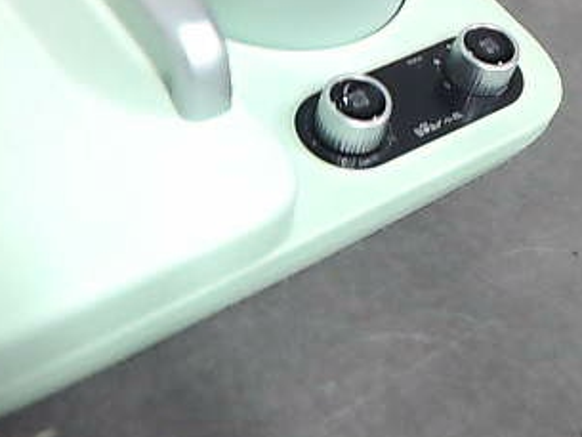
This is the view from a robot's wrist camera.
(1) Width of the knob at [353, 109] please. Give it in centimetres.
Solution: Looks like 3.4 centimetres.
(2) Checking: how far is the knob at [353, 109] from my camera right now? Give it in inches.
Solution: Looks like 15.4 inches.
